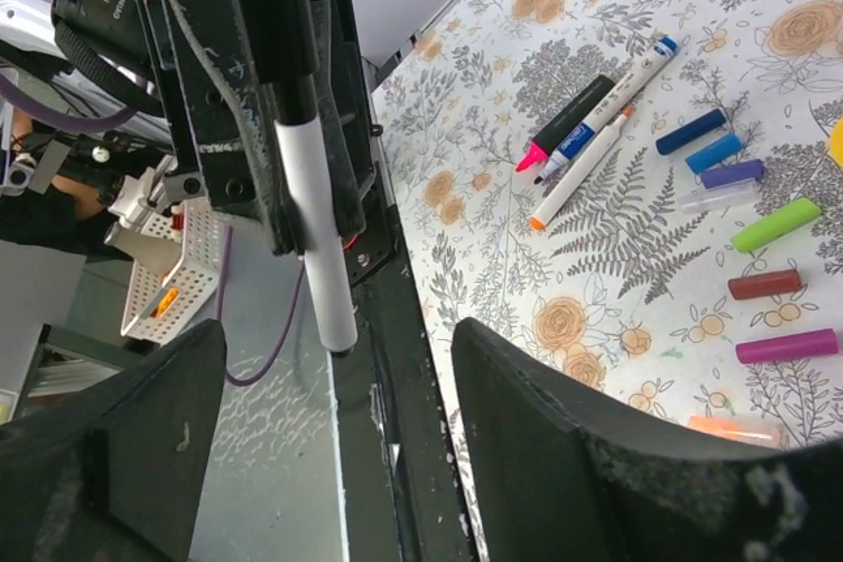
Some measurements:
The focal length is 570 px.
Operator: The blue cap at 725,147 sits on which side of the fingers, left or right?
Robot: right
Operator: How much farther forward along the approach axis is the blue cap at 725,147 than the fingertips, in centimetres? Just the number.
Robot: 19.3
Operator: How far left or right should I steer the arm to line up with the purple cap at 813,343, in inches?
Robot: right by 9.0
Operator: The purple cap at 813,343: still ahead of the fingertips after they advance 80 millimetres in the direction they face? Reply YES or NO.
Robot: NO
